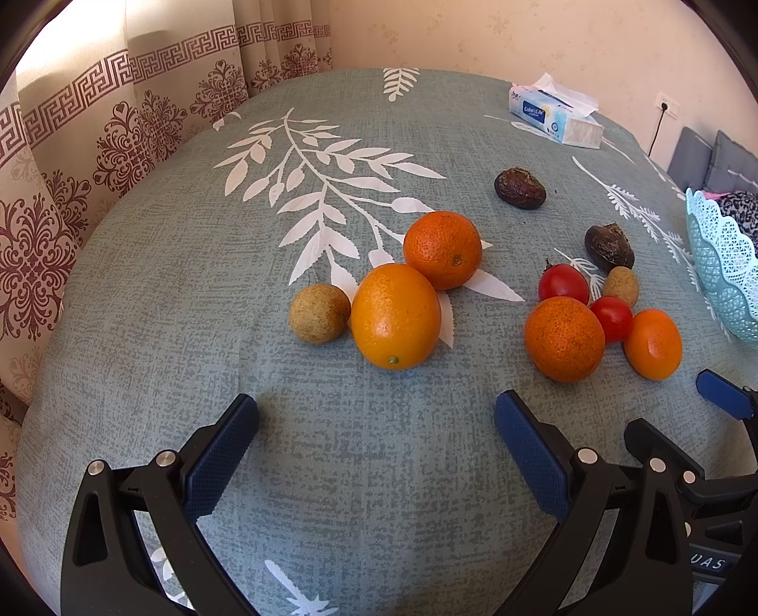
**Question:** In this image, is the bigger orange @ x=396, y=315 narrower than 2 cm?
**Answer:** no

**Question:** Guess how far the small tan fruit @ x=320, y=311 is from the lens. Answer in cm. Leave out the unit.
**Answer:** 11.6

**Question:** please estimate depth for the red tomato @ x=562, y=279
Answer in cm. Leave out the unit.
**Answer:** 12.2

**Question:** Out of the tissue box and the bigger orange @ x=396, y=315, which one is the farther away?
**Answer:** tissue box

